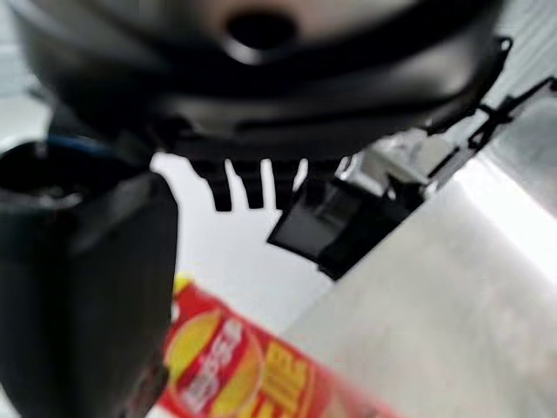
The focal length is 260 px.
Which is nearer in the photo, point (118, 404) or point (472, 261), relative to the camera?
point (118, 404)

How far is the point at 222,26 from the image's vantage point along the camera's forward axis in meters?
0.041

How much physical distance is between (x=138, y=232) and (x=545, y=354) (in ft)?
0.762

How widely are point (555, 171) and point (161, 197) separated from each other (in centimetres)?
32.8

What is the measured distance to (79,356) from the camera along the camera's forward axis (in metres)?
0.056

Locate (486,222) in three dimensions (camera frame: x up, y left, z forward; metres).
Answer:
(-0.004, -0.210, 0.264)

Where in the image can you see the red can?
(234, 365)

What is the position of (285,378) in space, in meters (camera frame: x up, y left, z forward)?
(-0.083, -0.004, 0.136)

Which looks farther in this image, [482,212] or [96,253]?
[482,212]

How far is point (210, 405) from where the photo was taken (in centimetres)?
12.2

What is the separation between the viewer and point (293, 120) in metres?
0.054

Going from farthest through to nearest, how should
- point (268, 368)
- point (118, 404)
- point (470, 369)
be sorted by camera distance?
point (470, 369), point (268, 368), point (118, 404)

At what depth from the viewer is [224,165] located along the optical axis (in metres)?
0.106

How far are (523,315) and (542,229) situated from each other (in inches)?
3.00

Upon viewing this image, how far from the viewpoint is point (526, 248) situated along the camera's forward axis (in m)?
0.213

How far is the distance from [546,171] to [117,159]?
34.2 cm

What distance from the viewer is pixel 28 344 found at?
5.1 centimetres

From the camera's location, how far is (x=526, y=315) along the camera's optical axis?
182 mm
